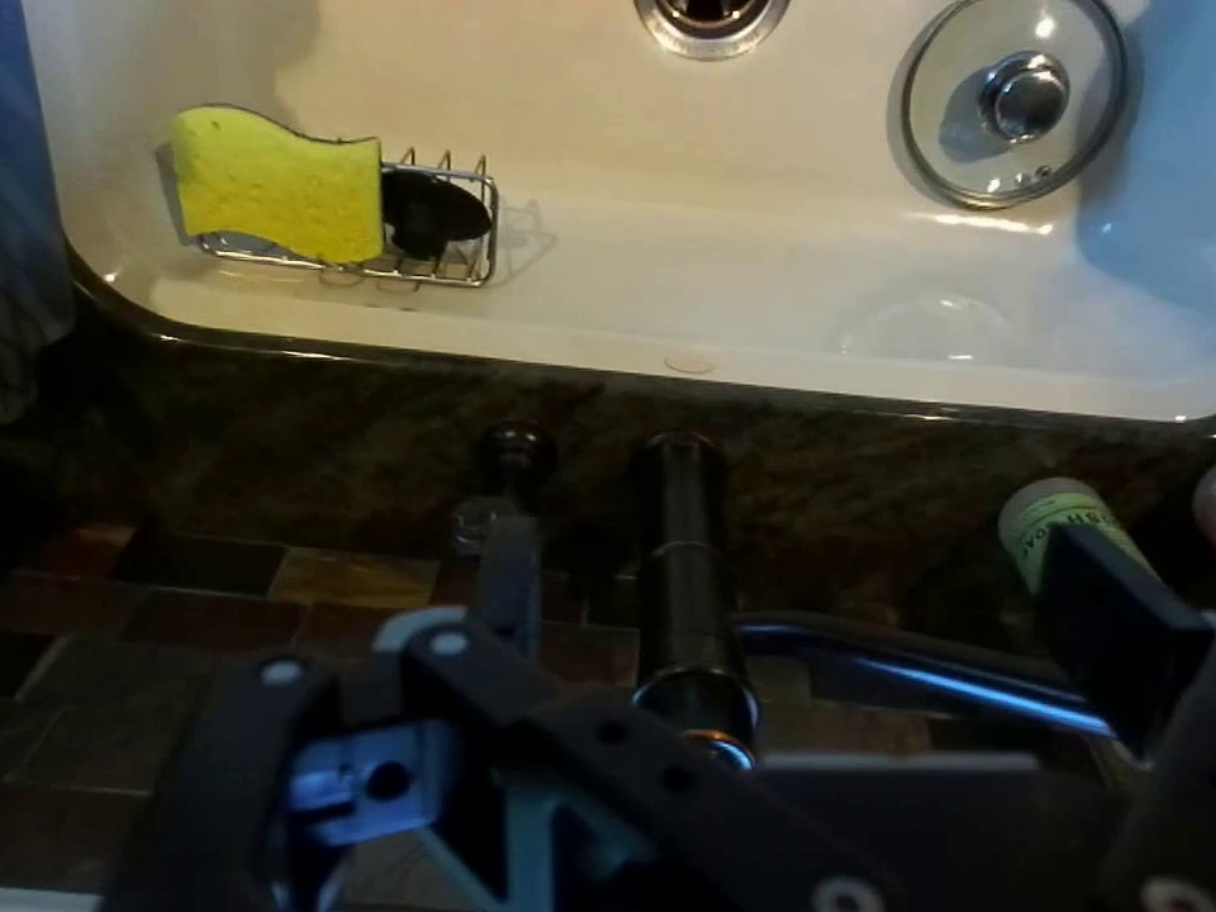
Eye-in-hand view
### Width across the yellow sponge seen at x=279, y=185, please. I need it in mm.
65

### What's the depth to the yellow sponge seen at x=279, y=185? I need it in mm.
541

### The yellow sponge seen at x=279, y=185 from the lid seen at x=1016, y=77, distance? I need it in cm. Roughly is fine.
49

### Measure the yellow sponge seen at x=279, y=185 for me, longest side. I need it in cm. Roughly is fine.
12

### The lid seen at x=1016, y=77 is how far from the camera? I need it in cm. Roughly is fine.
64

